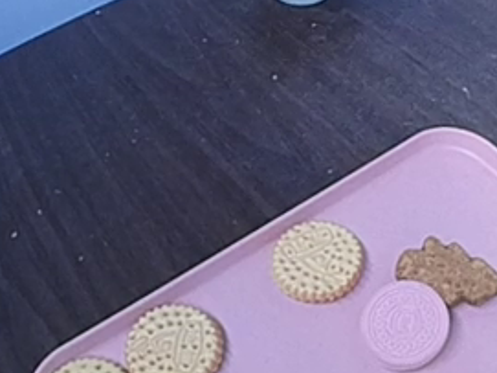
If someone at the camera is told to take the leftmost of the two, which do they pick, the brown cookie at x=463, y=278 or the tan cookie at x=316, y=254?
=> the tan cookie
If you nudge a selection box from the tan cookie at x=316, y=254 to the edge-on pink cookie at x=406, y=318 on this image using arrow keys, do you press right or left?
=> right
